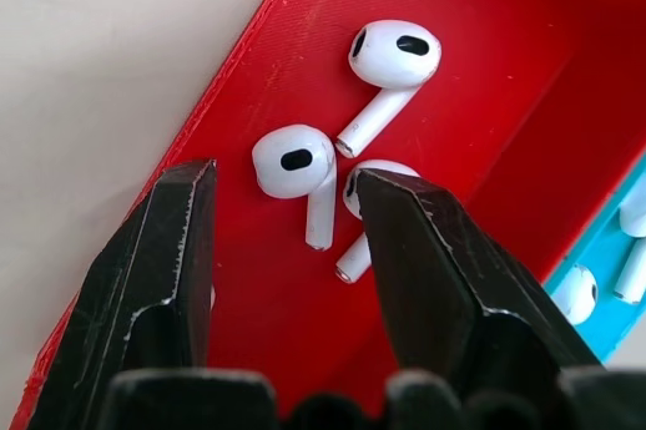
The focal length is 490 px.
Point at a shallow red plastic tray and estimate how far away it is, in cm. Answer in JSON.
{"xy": [540, 84], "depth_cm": 12.8}
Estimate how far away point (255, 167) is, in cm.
11.7
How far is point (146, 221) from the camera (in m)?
0.078
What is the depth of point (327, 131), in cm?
11.9
